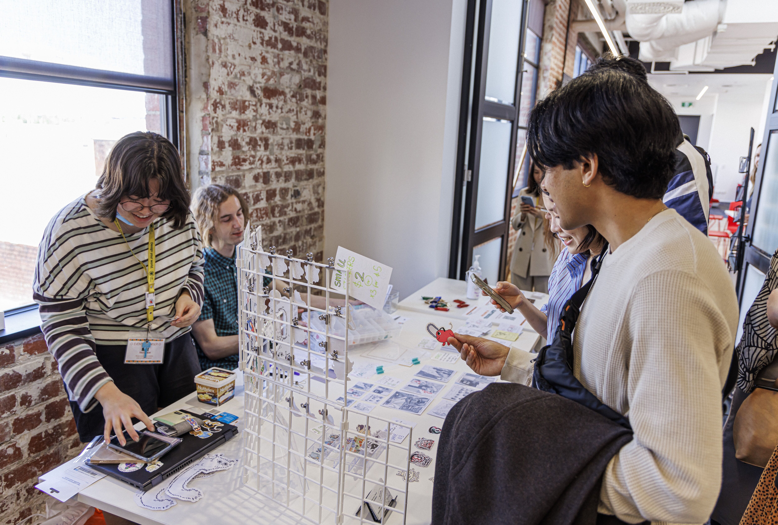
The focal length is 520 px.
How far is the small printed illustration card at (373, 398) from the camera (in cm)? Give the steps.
Opposite edges: (361, 399), (383, 396)
Actual span ~ 7.5 cm
Span in pixels = sqrt((383 - 361)**2 + (399 - 396)**2) = 22 px
Depth = focal length * actual span / span in pixels = 520 * 7.5 / 22 = 177.3 cm
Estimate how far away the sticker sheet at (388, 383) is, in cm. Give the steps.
Opposite edges: (376, 382), (402, 380)
Actual span ~ 9.6 cm
Span in pixels = sqrt((402 - 376)**2 + (382 - 380)**2) = 26 px
Depth = focal length * actual span / span in pixels = 520 * 9.6 / 26 = 192.0 cm
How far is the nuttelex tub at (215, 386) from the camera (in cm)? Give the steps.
Opposite edges: (194, 378), (236, 378)
Actual span ~ 13.4 cm
Span in pixels = 236 - 194 = 42 px
Depth = focal length * actual span / span in pixels = 520 * 13.4 / 42 = 165.9 cm
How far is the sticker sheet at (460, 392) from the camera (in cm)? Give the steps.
Opposite edges: (442, 396), (477, 390)
Actual span ~ 12.6 cm
Span in pixels = sqrt((477 - 442)**2 + (396 - 390)**2) = 36 px
Depth = focal length * actual span / span in pixels = 520 * 12.6 / 36 = 182.0 cm
